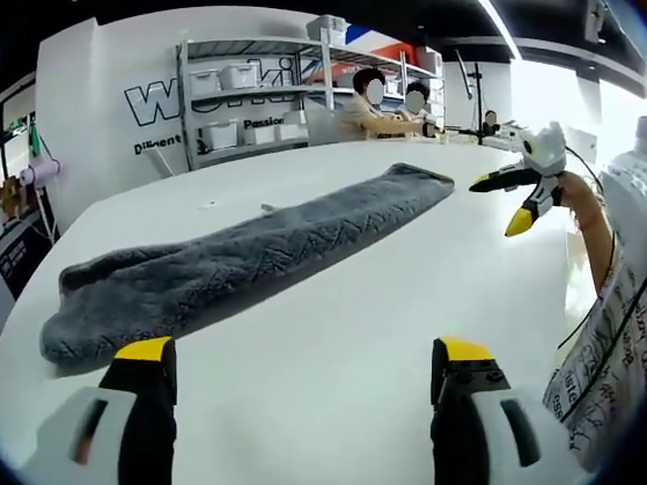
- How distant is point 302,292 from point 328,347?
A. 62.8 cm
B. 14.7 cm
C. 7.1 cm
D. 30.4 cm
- C
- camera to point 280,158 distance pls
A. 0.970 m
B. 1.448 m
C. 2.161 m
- A
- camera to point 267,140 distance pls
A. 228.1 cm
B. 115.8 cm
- A
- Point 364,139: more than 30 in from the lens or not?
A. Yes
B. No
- A
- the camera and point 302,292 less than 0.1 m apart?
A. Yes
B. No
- B
